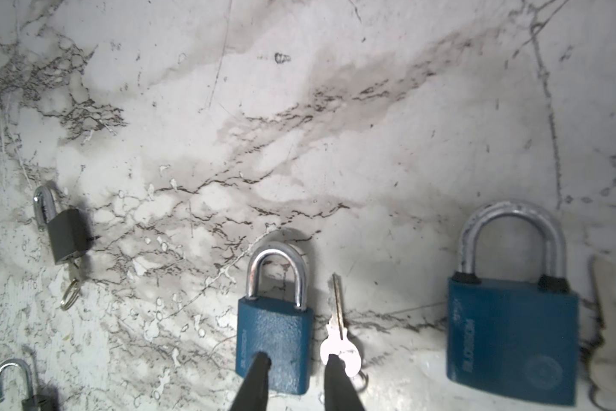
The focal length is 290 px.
For the key to come in line with the fixed gripper, does it have to move right?
A. Yes B. No
B
Is it true that the blue padlock is more than 0.48 inches off the gripper's pointing axis?
A. No B. Yes
B
